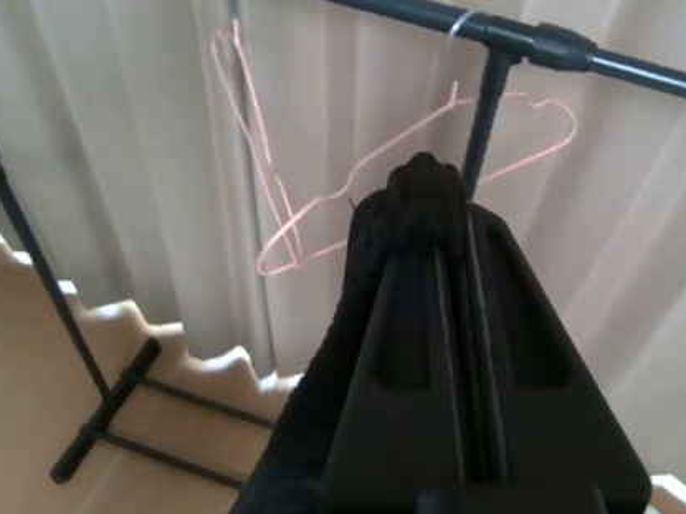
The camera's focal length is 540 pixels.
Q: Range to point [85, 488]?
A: ~137.0 cm
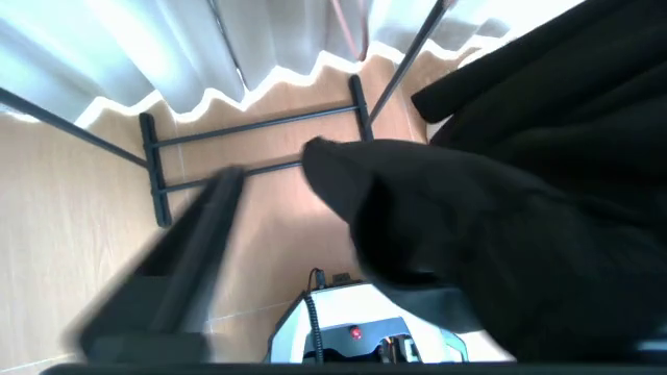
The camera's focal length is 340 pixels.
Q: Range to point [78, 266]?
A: ~112.9 cm
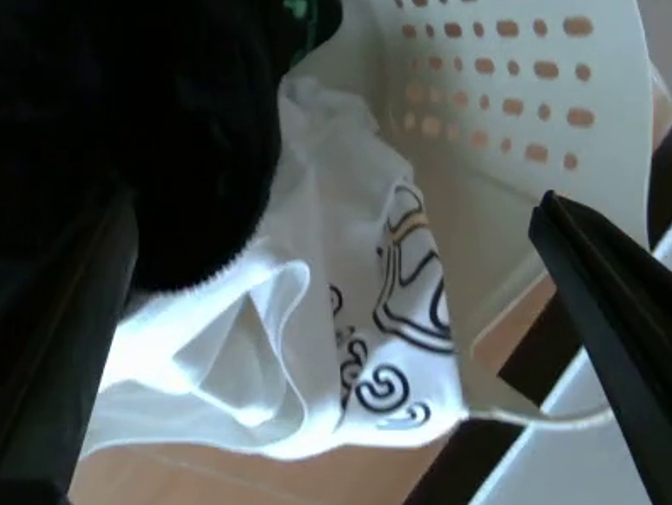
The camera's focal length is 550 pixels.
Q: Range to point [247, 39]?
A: ~19.5 cm
